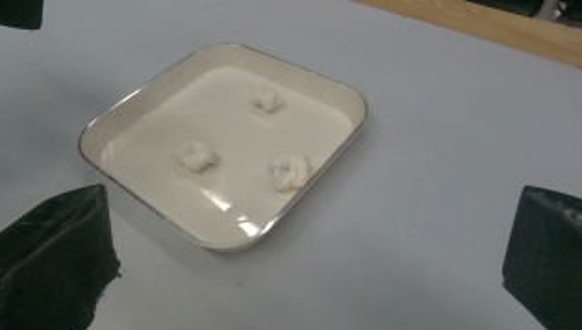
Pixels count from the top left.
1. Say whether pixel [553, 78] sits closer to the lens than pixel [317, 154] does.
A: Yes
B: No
B: No
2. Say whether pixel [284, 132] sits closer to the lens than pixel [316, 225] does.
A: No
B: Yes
A: No
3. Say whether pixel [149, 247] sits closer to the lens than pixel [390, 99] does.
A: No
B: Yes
B: Yes
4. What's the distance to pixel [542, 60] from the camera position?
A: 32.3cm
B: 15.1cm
A: 32.3cm
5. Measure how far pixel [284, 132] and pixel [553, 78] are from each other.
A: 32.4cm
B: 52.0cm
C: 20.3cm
C: 20.3cm
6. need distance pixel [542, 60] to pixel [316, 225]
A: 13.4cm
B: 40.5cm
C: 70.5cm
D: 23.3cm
D: 23.3cm
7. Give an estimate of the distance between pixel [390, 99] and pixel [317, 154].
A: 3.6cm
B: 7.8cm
B: 7.8cm
